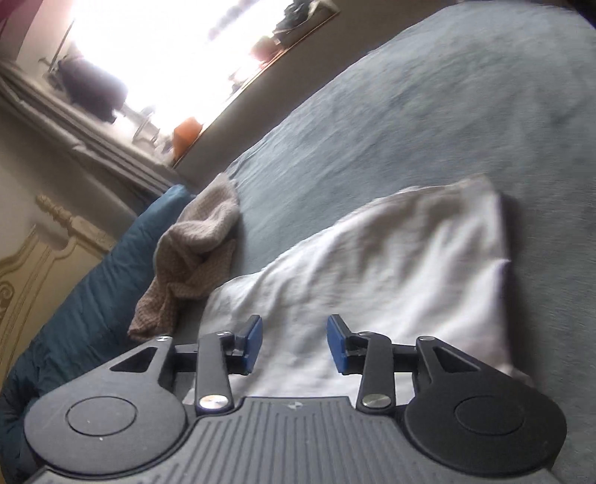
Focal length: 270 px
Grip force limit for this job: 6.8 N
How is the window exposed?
The window is overexposed, with its middle washed out to bright white.
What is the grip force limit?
6.8 N
How far away from the viewer does the spot @ (194,261) sit, in cm?
59.5cm.
What's the distance from my viewpoint to the spot at (409,287), in cm?
23.2cm.
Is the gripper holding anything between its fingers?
No, there is nothing held between the gripper's fingers.
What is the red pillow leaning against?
The pillow is dark blue-teal rather than red, and it leans by the carved cream headboard.
